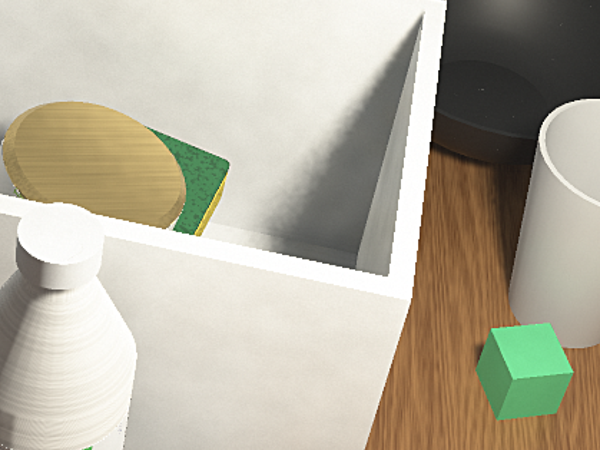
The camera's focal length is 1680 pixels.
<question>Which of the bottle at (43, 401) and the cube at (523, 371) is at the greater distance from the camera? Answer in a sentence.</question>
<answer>Comparing the cube at (523, 371) and the bottle at (43, 401), the more distant object is the cube.</answer>
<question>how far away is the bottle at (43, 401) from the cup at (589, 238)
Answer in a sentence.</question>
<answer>The Euclidean distance from the cup at (589, 238) to the bottle at (43, 401) measures 31.7cm.</answer>
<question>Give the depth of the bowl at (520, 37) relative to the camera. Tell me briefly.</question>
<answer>The bowl at (520, 37) appears at a camera distance of 105.0cm.</answer>
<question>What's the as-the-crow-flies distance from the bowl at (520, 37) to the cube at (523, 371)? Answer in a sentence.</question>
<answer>A string stretched from the bowl at (520, 37) to the cube at (523, 371) would measure 29.8cm.</answer>
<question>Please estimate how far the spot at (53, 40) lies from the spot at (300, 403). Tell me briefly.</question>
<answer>Straight-line distance, the spot at (53, 40) to the spot at (300, 403): 24.3cm.</answer>
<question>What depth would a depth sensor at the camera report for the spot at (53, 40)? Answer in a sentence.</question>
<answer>Along the camera's viewing axis, the spot at (53, 40) is 83.2cm out.</answer>
